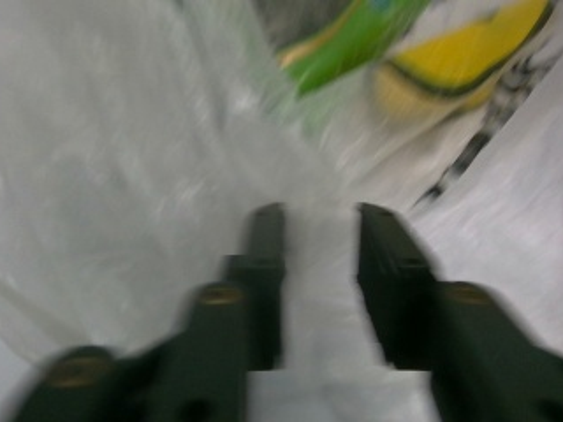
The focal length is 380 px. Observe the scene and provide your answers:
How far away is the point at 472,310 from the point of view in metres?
0.067

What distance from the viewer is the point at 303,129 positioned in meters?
0.160

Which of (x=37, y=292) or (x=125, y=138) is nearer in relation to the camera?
(x=37, y=292)

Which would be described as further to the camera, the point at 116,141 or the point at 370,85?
the point at 370,85

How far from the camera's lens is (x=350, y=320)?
0.497 feet

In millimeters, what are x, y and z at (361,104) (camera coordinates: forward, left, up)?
(168, -35, 47)

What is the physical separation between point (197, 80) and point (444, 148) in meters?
0.117

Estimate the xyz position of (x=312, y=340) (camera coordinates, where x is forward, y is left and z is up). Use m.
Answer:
(0.144, -0.012, -0.049)

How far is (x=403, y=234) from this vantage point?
0.294 feet

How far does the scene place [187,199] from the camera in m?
0.129

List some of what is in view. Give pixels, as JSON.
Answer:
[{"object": "yellow packet", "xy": [463, 53]}]

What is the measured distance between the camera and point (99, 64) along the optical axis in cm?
12.5

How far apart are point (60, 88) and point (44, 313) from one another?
0.068 m

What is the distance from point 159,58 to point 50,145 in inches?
1.95

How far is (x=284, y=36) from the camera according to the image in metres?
0.159

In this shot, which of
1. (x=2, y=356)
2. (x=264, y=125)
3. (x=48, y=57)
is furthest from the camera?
(x=264, y=125)

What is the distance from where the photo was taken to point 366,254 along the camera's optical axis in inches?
3.73
